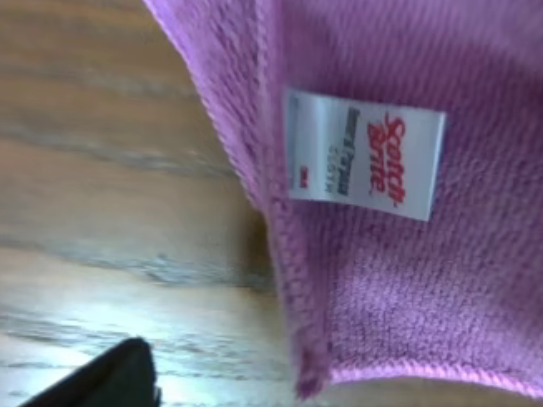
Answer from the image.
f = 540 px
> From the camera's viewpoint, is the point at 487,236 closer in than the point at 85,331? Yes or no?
Yes
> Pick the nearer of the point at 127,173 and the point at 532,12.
point at 532,12
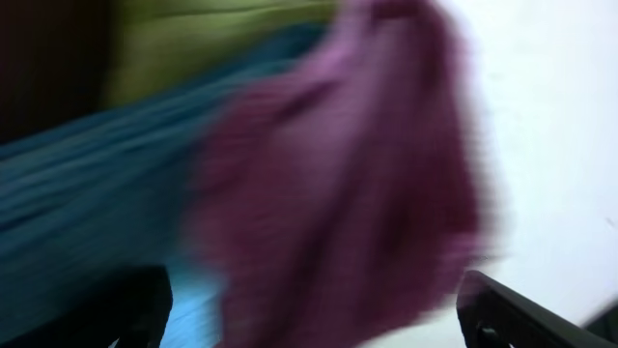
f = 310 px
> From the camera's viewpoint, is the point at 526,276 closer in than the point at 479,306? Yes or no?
No
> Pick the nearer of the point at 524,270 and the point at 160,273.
point at 160,273
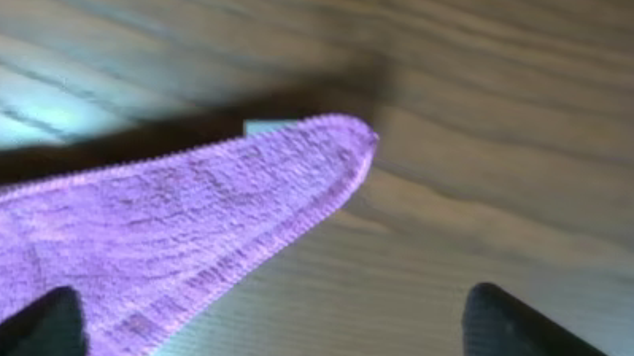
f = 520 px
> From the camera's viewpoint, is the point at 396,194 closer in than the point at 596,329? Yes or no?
Yes
